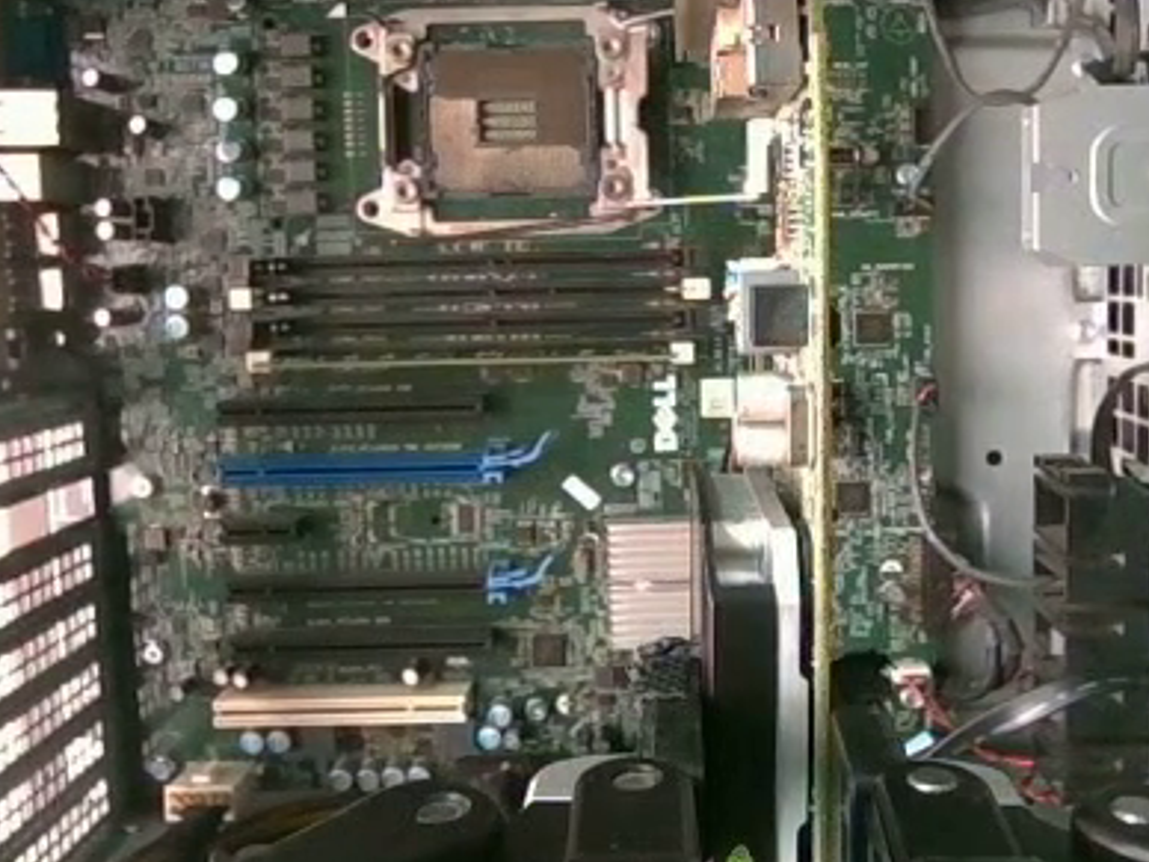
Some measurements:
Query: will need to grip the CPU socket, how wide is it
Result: 8.6 centimeters.
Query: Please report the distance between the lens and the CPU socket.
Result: 39.0 centimeters.
